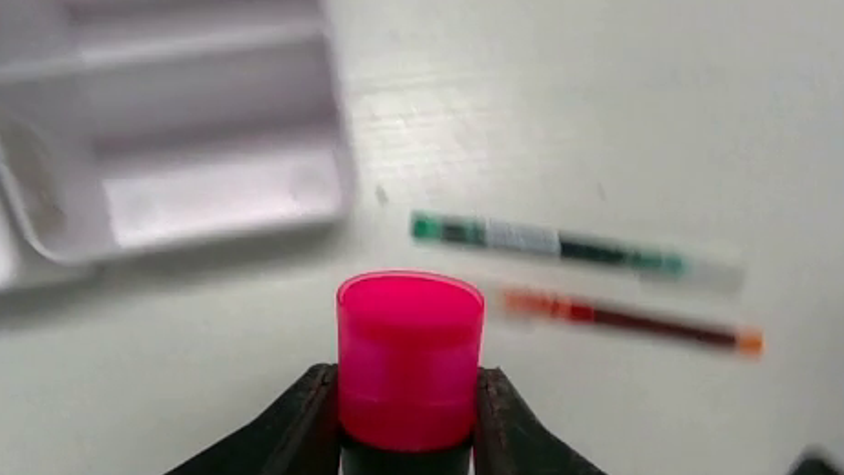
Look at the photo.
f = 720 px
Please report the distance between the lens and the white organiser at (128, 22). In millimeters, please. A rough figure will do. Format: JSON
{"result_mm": 267}
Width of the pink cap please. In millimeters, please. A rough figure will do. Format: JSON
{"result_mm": 24}
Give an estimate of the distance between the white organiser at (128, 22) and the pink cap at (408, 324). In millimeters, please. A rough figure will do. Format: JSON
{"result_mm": 214}
